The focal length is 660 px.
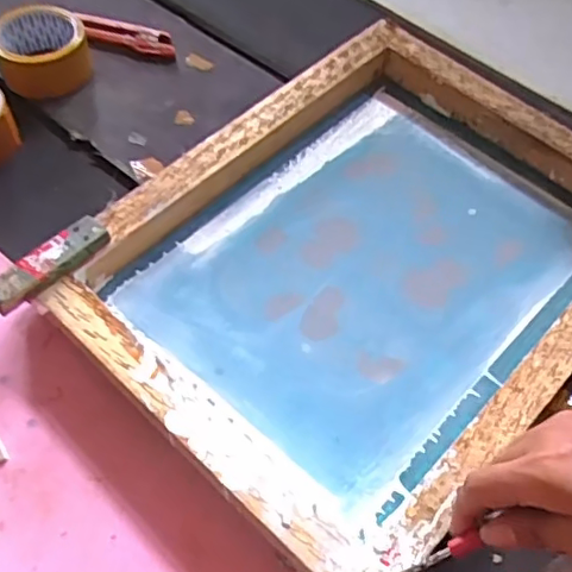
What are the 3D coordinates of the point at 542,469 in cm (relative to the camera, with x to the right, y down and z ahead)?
(13.9, 9.9, 35.4)

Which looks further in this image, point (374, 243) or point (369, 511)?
point (374, 243)

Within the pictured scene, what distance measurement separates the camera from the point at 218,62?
0.726 meters

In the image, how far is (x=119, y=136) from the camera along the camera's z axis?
66.7cm

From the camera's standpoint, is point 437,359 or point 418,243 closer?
point 437,359

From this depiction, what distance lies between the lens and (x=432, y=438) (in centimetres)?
50.1

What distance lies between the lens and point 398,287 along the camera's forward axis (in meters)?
0.574

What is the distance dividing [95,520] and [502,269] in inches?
15.58

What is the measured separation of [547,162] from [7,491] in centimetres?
55.7

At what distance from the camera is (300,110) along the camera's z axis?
2.104 ft

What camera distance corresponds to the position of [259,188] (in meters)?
0.633

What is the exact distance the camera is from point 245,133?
622 millimetres

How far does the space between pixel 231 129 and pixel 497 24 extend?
391 mm

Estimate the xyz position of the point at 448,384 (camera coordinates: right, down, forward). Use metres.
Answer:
(0.131, 0.079, 0.527)

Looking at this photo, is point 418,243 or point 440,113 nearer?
point 418,243

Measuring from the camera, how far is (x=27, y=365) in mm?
535

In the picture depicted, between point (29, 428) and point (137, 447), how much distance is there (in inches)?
3.43

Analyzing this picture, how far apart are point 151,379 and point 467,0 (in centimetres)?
61.6

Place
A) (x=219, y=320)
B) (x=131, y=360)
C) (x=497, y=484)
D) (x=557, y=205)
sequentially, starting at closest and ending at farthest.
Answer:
(x=497, y=484), (x=131, y=360), (x=219, y=320), (x=557, y=205)

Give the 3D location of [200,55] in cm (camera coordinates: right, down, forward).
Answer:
(-9.3, -24.9, 73.1)

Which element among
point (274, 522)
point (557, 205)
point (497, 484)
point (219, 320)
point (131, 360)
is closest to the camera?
point (497, 484)

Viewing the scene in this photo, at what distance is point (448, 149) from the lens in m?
0.666

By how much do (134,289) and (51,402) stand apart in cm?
11.5
